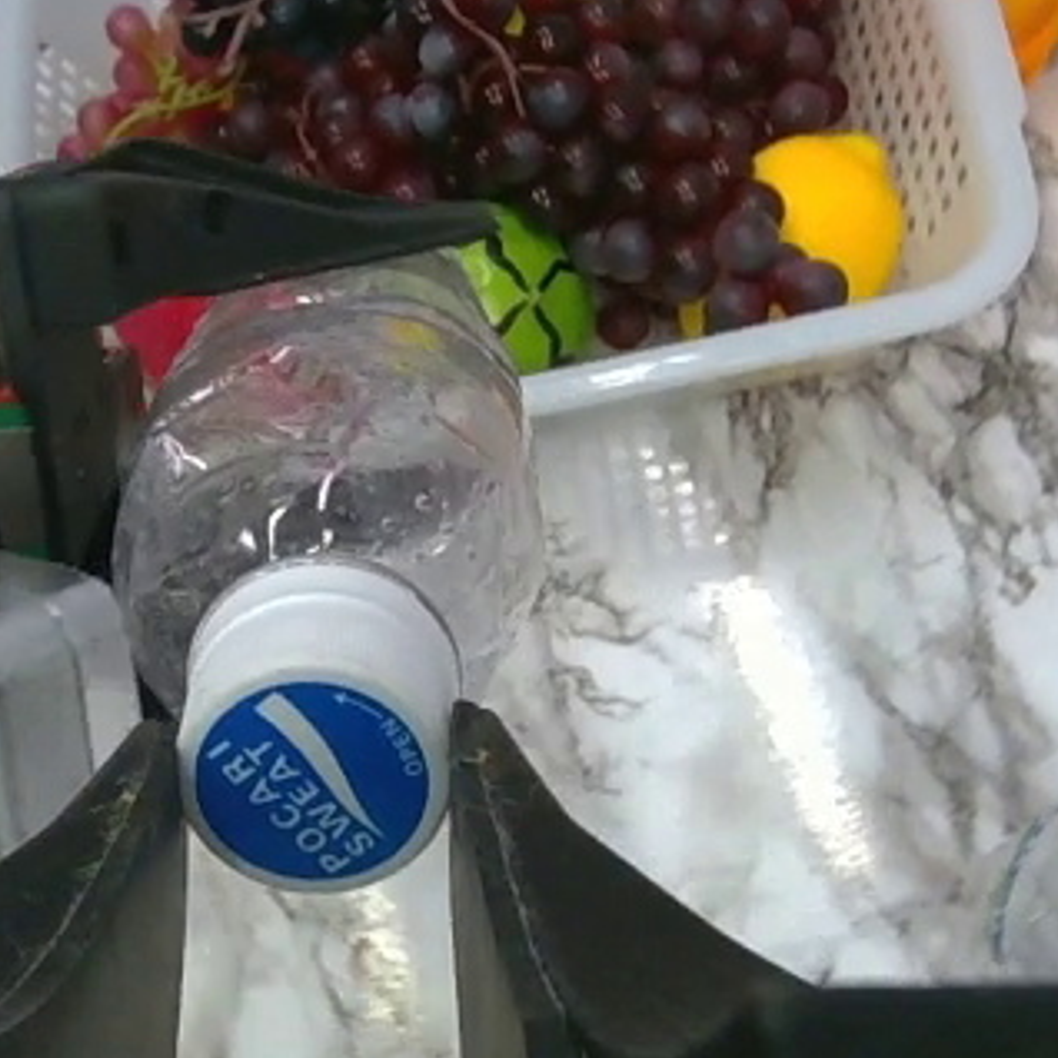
Q1. Suppose the image is a map with north at the top. Is the bottle located at (327, 514) north of the white cap located at (321, 677)?
A1. yes

Q2. Scanning upward from the bottom edge of the image, which of the bottle located at (327, 514) or the white cap located at (321, 677) do you hit last?
A2. the bottle

Q3. If the white cap located at (321, 677) were pushed sideways toward the image's middle, would it go left or right?
A3. right

